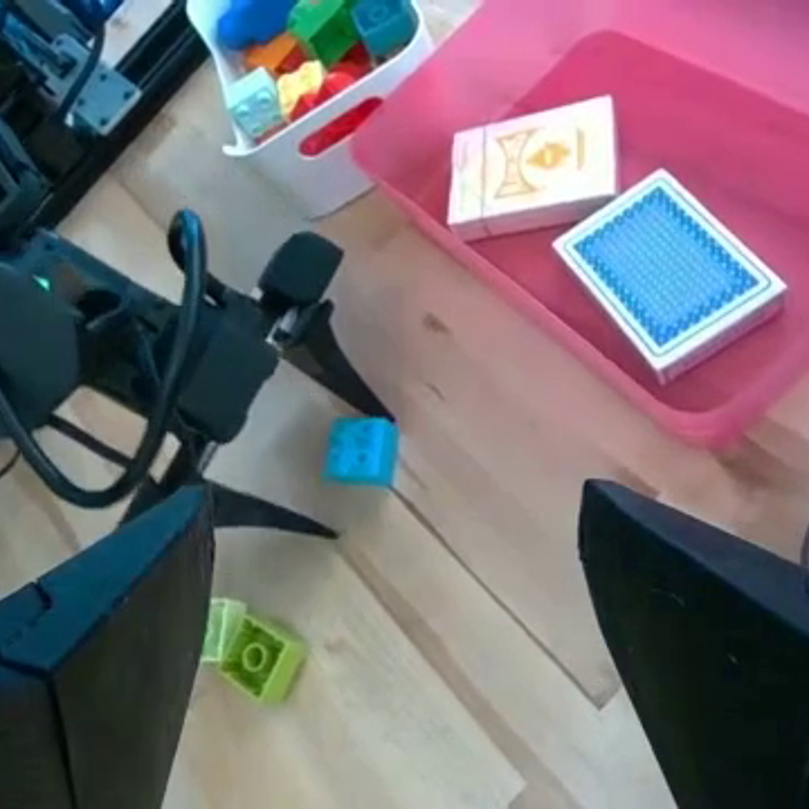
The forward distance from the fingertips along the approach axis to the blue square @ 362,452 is 10.0 inches.
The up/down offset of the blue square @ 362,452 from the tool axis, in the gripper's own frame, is 4.2 inches down.
